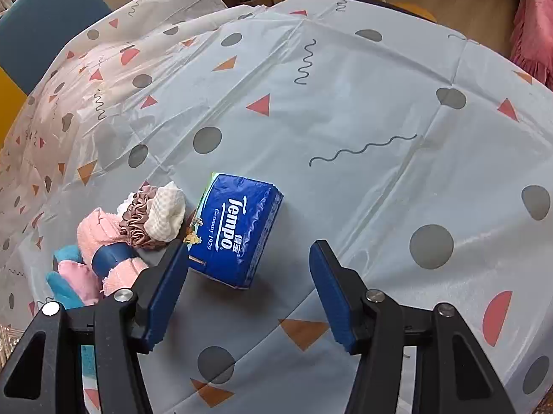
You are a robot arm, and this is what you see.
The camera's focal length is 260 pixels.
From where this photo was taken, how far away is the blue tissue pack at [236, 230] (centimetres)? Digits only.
16.6
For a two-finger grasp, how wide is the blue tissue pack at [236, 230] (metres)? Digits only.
0.054
